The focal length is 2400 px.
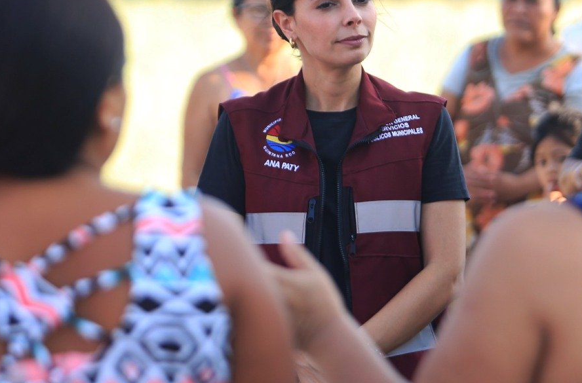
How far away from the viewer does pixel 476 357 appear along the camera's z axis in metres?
3.62

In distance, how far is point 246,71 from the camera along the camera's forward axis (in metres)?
11.1

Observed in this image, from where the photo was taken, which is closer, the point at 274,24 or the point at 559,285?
the point at 559,285

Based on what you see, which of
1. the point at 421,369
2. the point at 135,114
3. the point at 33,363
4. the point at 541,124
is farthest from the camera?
the point at 135,114

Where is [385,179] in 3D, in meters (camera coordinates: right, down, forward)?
(0.27, -0.04, 6.77)

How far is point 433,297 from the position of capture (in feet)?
22.3

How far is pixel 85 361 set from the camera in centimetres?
332

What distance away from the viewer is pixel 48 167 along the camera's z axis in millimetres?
3464

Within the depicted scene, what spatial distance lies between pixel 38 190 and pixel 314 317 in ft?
2.27

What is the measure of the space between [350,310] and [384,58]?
13171 mm

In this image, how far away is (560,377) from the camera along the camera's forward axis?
3.61 meters

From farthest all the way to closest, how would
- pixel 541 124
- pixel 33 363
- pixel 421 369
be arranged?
pixel 541 124, pixel 421 369, pixel 33 363

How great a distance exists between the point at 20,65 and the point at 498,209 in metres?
7.55

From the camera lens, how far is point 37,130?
134 inches

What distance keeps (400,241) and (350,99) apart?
1.79 feet

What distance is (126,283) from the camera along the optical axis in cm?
336

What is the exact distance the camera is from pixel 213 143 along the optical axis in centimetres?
709

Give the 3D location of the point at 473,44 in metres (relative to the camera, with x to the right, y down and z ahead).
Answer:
(0.87, -0.70, 11.38)

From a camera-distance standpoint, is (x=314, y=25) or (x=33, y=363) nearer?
(x=33, y=363)

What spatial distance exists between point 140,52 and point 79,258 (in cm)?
1588

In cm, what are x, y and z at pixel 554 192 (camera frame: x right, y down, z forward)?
(103, 0, 939)

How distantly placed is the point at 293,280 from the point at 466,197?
3.06 meters

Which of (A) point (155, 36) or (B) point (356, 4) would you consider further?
(A) point (155, 36)
